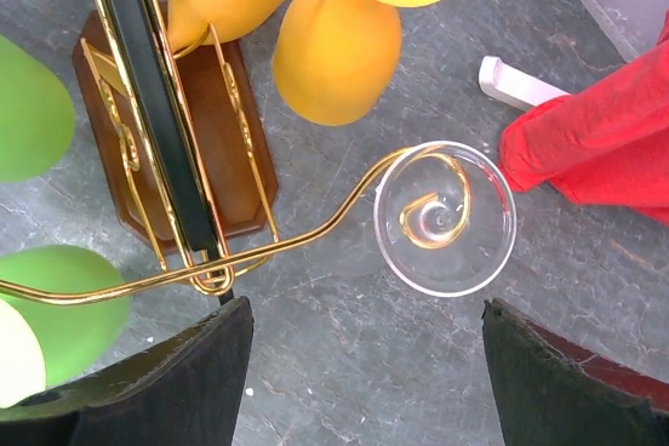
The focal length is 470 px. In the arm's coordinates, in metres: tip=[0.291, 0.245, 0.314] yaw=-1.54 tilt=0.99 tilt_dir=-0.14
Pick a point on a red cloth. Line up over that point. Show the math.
Red cloth: pixel (667, 119)
Where the gripper would land: (285, 303)
Offset right in the image ≈ 0.235 m
Offset up in the image ≈ 0.126 m
Image right, in the arm's axes = (cos(yaw), sin(yaw)) = (cos(-1.54), sin(-1.54)) = (0.031, -1.000)
Image up, in the arm's axes = (-sin(yaw), cos(yaw)) = (1.000, 0.031)
Move = offset right × image right + offset up × image up = 0.235 × (0.031, -1.000) + 0.126 × (1.000, 0.031) = (0.133, -0.231) m
Goal = tip + move = (0.291, 0.245) + (0.133, -0.231) = (0.424, 0.014) m
Length of the move = √(0.133² + (-0.231)²) = 0.267 m
Lined up to begin with (within 0.02 m)? 0.267 ≥ 0.02, so no
